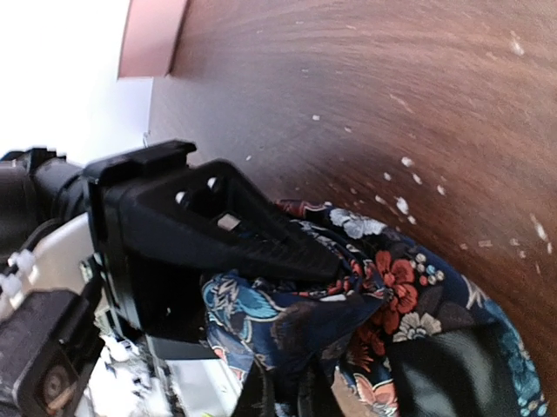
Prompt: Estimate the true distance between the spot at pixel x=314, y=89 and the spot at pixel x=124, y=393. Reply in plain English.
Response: Taking depth into account, the spot at pixel x=314, y=89 and the spot at pixel x=124, y=393 are 390.9 centimetres apart.

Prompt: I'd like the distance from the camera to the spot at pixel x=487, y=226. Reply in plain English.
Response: Relative to the camera, the spot at pixel x=487, y=226 sits at a depth of 7.3 centimetres.

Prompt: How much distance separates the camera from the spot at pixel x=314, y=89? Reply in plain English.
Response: The depth of the spot at pixel x=314, y=89 is 13.4 centimetres.

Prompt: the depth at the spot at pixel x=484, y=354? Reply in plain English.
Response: The camera is separated from the spot at pixel x=484, y=354 by 6.2 centimetres.

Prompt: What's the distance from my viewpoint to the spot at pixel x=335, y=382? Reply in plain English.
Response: Seen from the camera, the spot at pixel x=335, y=382 lies at a depth of 13.3 centimetres.

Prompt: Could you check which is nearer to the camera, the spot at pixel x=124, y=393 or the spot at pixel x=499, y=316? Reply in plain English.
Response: Of the two, the spot at pixel x=124, y=393 and the spot at pixel x=499, y=316, the one nearest the camera is the spot at pixel x=499, y=316.

